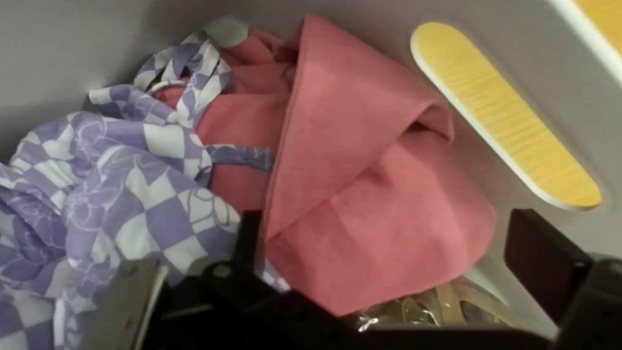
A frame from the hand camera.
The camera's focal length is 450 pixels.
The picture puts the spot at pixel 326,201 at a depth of 171 mm.
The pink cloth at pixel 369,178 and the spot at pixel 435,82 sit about 53 mm from each other.
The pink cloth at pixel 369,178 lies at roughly 175 mm from the camera.
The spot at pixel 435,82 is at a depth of 191 mm.
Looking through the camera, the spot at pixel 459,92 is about 308 mm away.
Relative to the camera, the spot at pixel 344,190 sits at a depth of 172 mm.
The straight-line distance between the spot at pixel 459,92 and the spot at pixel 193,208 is 224 mm.
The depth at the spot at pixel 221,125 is 199 mm.
